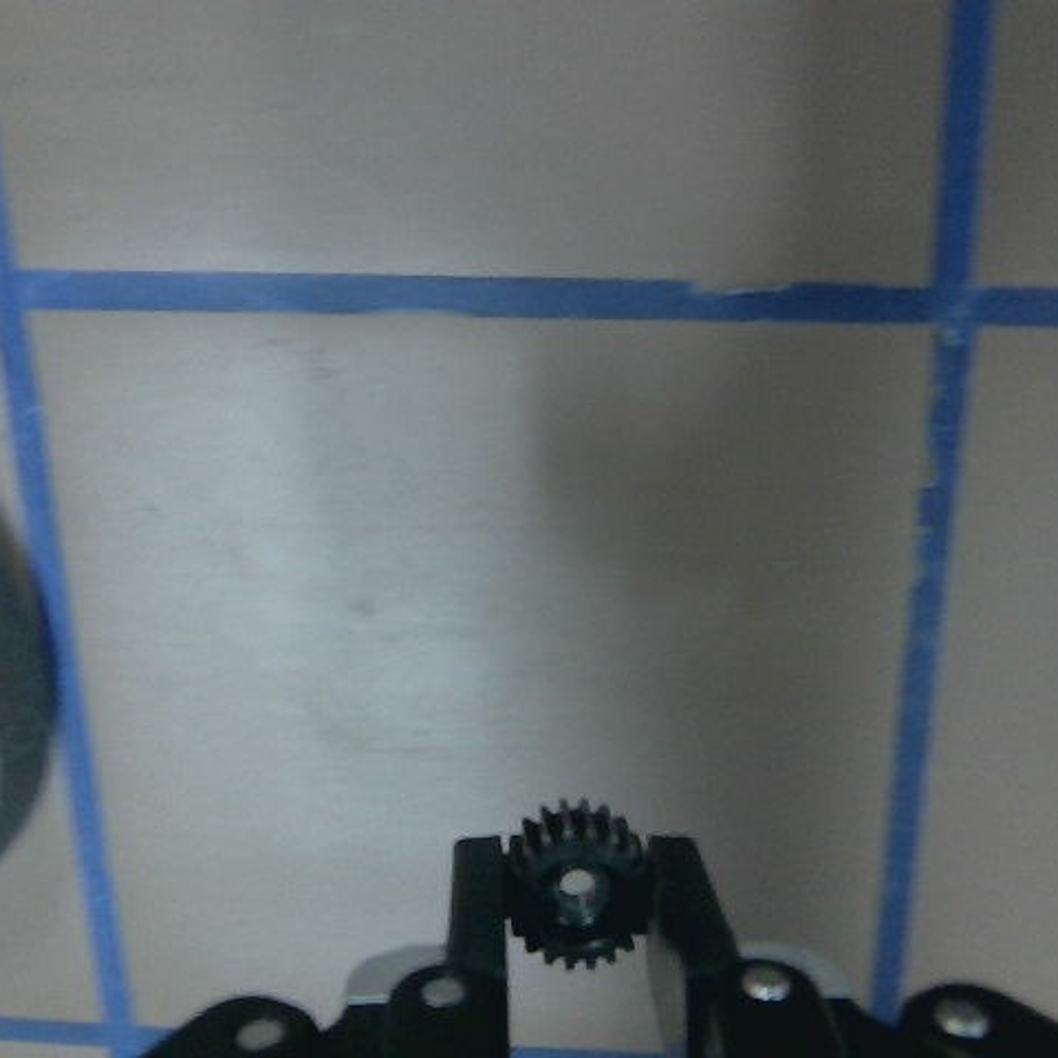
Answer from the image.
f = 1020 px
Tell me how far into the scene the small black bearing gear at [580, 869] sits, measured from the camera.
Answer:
14.8 cm
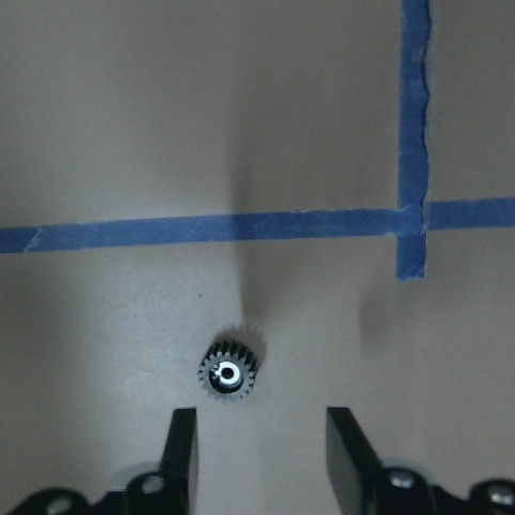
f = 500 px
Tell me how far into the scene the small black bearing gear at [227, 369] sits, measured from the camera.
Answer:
19.0 cm
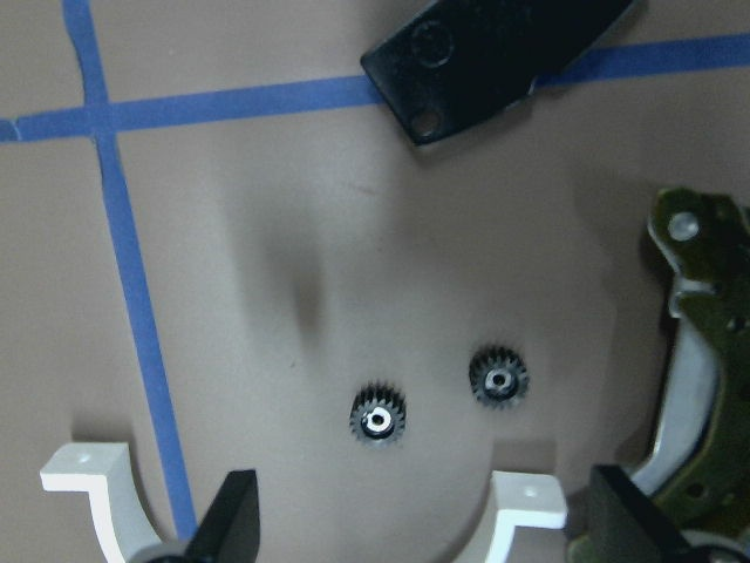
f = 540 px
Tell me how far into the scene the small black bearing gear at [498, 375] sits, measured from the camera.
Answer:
20.9 cm
